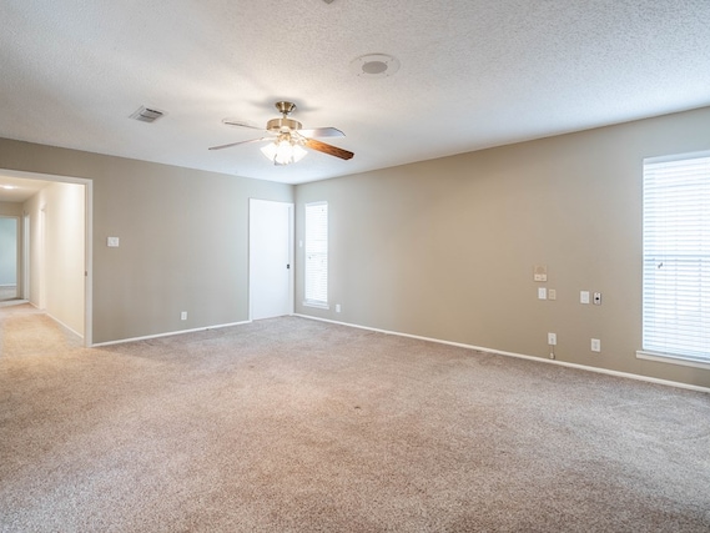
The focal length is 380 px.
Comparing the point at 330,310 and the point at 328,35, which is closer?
the point at 328,35

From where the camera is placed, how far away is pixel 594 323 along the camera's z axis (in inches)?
156

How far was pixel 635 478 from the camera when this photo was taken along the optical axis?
2113 mm

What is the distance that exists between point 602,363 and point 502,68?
312 cm

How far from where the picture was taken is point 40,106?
11.0 ft

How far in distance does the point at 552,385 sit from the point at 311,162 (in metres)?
4.08

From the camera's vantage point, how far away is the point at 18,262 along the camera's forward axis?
973 cm

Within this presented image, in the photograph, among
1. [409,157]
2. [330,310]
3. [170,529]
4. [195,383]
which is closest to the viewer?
[170,529]

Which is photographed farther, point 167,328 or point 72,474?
point 167,328

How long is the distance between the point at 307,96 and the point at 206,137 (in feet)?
5.67

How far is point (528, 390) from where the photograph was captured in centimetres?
346

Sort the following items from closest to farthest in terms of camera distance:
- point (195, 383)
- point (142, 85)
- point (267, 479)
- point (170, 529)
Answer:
point (170, 529) < point (267, 479) < point (142, 85) < point (195, 383)

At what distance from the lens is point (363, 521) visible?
1778 mm

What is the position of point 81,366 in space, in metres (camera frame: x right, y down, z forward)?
(-2.97, 1.09, 4.13)

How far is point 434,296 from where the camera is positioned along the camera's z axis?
5.25 meters

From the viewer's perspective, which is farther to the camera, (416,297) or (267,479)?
(416,297)

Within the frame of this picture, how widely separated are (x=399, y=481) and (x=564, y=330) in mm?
2952

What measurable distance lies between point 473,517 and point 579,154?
147 inches

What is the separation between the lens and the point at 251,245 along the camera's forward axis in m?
6.63

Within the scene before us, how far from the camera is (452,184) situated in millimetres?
5024

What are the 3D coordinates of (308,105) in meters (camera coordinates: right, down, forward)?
(-0.41, -1.42, 3.34)

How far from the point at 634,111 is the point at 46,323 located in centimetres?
873

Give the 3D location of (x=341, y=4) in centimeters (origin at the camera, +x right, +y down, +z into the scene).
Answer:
(-7, -136, 197)
